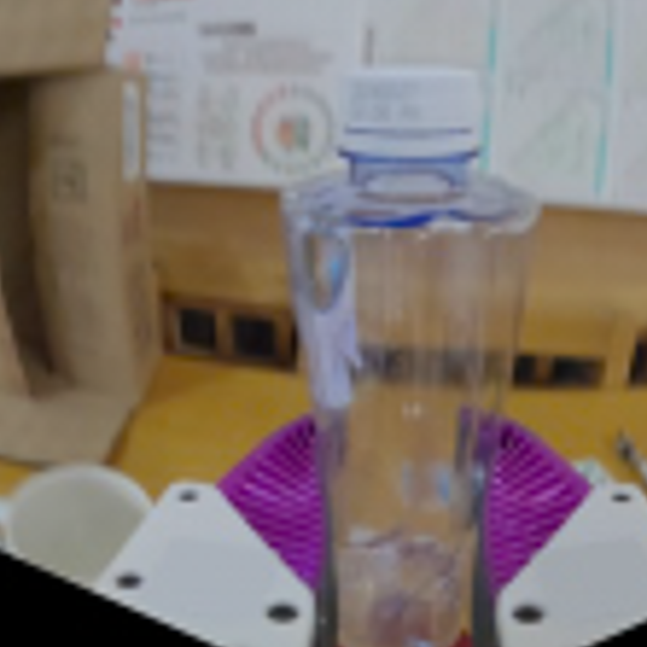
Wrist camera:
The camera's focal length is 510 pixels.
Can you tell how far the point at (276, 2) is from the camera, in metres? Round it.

0.42

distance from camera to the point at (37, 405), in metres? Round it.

0.43

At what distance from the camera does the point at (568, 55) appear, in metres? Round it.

0.40

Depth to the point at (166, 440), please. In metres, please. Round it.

0.43

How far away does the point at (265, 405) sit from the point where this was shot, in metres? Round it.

0.49

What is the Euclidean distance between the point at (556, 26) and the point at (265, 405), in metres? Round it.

0.46

